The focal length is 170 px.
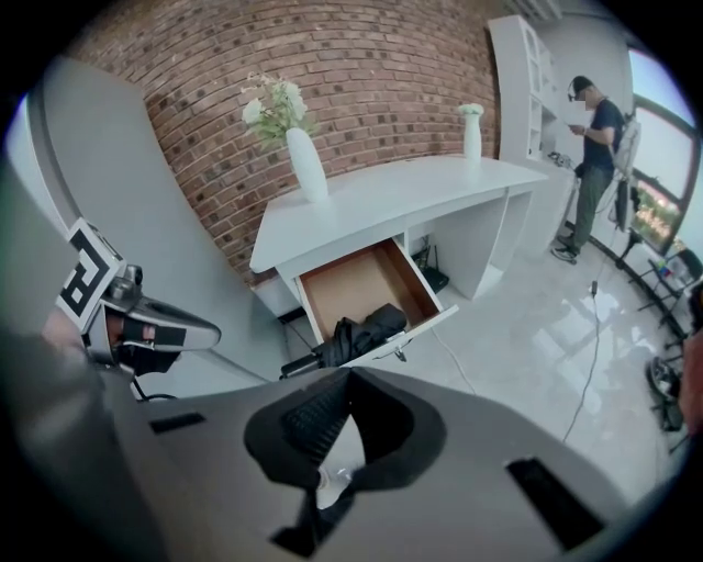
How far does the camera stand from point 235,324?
0.554 meters

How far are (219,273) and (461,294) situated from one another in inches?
51.52

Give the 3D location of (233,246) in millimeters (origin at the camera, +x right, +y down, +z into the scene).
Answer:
(-600, -182, 718)

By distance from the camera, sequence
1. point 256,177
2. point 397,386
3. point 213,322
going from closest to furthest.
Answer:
1. point 397,386
2. point 213,322
3. point 256,177

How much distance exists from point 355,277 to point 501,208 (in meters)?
0.656

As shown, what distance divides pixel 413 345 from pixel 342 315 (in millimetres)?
545

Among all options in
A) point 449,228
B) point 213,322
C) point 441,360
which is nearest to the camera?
point 213,322

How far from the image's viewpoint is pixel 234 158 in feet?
1.658

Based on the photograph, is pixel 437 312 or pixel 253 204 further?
pixel 253 204

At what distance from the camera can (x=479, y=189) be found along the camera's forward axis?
0.331m

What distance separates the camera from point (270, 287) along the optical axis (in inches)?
35.70

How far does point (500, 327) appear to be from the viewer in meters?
0.737

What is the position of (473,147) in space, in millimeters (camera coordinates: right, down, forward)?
(615, -691, 594)

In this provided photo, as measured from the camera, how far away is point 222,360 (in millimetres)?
398

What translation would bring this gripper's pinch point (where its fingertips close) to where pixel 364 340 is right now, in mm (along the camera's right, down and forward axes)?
(28, 62, 213)

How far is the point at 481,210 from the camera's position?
0.597 metres

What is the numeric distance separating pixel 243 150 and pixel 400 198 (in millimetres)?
680

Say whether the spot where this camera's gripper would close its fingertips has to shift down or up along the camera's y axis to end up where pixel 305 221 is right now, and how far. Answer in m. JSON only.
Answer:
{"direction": "up", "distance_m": 0.192}

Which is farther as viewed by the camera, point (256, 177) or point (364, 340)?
point (256, 177)

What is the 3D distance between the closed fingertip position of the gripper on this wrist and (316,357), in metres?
0.213

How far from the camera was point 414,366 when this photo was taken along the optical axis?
2.439 feet

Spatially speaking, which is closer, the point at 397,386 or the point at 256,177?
the point at 397,386

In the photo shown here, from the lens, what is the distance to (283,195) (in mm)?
653

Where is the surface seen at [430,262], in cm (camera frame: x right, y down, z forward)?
(56.1, -14.6, 115.0)

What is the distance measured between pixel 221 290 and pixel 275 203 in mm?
403

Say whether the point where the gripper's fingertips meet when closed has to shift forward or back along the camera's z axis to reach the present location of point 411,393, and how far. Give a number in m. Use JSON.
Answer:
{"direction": "back", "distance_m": 0.041}

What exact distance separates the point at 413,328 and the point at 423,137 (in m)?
1.062
